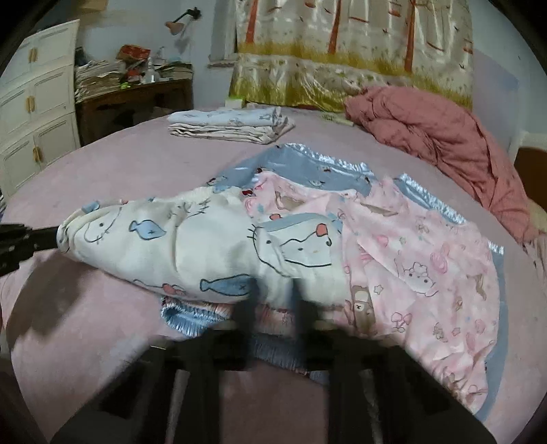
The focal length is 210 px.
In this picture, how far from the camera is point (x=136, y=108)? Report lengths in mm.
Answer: Approximately 1105 millimeters.
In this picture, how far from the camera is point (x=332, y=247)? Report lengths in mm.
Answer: Approximately 148 millimeters.
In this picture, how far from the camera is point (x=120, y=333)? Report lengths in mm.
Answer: Approximately 117 millimeters.
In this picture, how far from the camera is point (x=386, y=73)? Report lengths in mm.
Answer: Approximately 757 millimeters.
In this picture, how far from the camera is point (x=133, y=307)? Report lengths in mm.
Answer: Approximately 138 millimeters.
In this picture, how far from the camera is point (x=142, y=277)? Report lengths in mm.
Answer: Approximately 127 millimeters.
